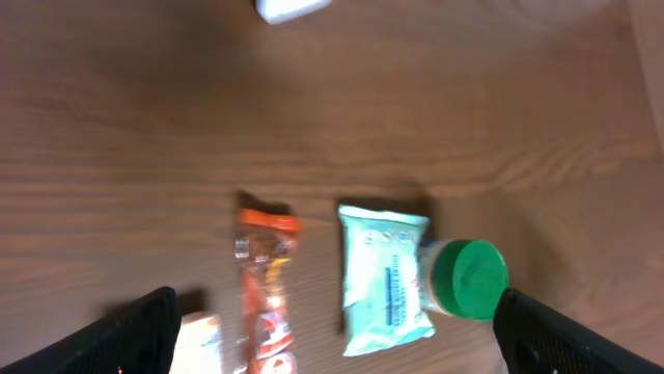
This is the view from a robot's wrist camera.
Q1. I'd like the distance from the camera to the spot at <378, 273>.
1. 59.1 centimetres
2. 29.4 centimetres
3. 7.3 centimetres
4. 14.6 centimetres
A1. 2

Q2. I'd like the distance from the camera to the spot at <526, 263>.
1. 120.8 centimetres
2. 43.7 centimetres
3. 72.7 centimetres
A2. 2

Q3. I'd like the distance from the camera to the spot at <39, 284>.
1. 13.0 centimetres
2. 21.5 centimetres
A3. 2

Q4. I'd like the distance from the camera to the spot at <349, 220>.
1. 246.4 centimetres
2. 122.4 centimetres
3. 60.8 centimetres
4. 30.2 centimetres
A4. 4

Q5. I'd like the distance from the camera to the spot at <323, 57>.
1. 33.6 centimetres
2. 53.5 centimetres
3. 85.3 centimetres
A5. 1

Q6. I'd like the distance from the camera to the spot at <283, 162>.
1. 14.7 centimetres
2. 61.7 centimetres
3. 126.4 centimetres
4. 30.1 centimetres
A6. 4

